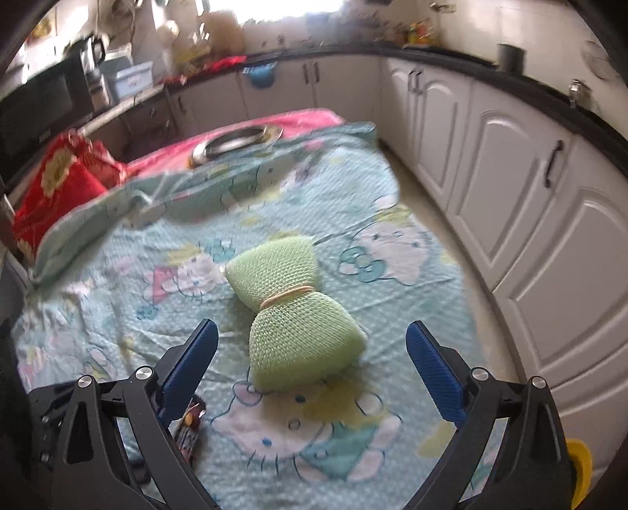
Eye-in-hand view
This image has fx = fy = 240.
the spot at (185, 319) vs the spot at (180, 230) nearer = the spot at (185, 319)
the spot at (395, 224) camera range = 0.243m
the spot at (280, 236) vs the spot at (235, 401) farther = the spot at (280, 236)
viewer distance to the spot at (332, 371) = 0.152m
